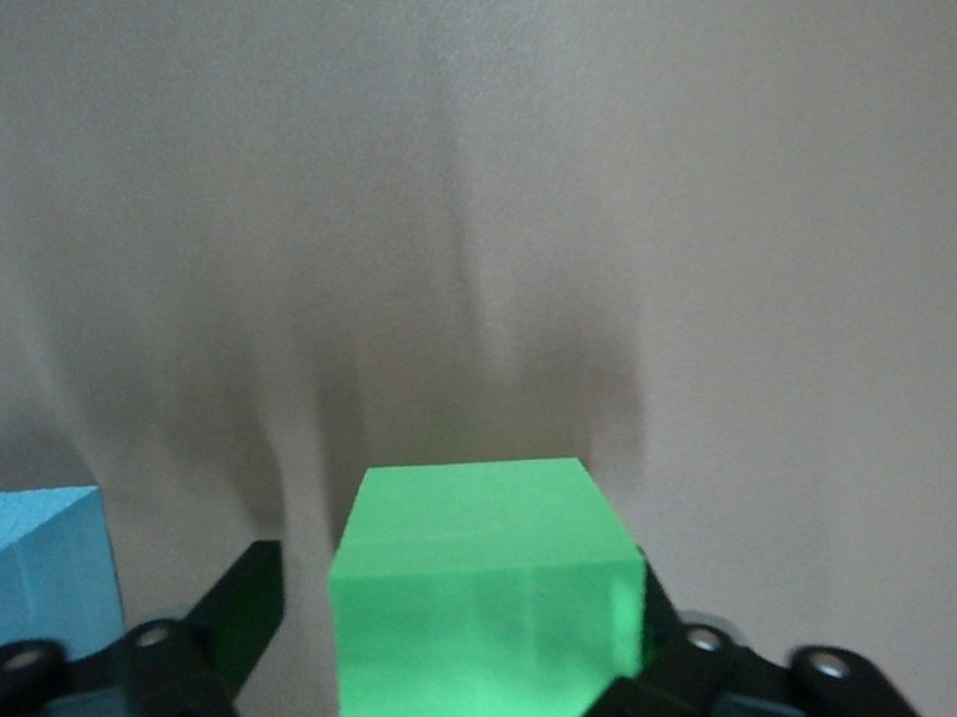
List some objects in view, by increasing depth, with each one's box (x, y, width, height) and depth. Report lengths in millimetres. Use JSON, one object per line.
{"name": "green block", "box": [329, 459, 315, 258], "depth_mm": 107}
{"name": "blue block", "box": [0, 487, 124, 173], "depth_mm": 142}

